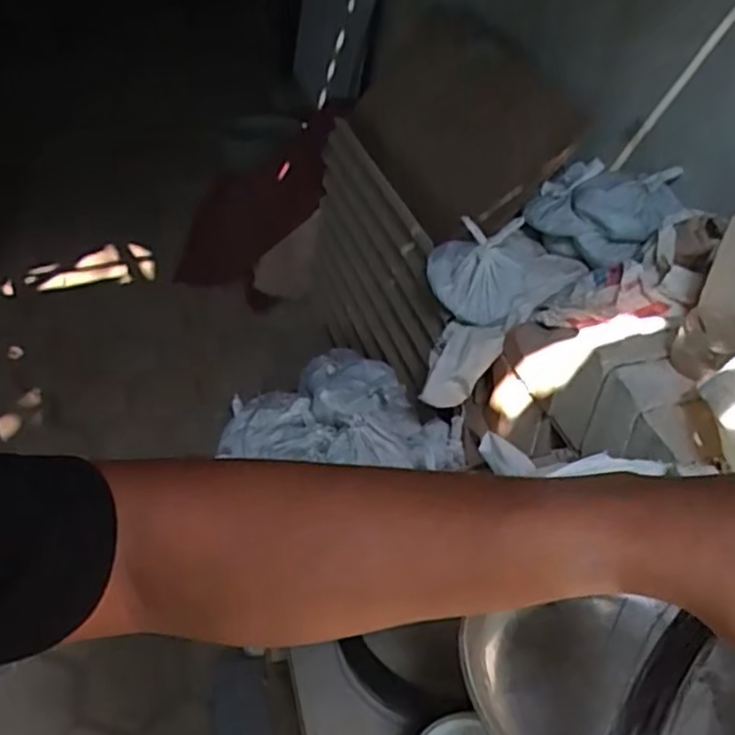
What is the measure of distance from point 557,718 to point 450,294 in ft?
3.091

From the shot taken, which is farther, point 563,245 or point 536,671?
point 563,245

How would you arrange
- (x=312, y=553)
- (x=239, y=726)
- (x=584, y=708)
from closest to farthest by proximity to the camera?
(x=312, y=553), (x=584, y=708), (x=239, y=726)

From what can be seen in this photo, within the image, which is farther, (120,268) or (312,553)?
(120,268)

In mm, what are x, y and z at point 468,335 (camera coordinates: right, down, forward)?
(203, -65, 1396)

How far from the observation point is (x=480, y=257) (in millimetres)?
1385

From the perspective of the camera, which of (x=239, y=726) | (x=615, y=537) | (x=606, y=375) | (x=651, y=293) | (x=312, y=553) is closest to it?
(x=615, y=537)

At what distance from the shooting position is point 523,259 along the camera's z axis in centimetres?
148.1

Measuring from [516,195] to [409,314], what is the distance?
1.425 feet

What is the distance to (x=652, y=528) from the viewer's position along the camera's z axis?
0.852ft

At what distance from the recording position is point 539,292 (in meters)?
1.423

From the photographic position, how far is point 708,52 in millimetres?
1324

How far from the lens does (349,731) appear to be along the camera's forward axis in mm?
787

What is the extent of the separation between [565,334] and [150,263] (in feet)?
5.935

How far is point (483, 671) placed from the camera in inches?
21.34

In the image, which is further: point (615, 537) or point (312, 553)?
point (312, 553)

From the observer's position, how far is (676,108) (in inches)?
55.77

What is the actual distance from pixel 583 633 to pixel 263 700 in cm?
98.2

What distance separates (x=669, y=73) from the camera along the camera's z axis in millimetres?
1414

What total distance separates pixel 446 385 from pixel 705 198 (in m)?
0.653

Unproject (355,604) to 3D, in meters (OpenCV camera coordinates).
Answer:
(-0.005, 0.105, 0.308)

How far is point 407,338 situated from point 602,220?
67.3cm

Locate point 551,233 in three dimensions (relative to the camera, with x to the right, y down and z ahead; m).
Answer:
(0.389, -0.284, 1.465)
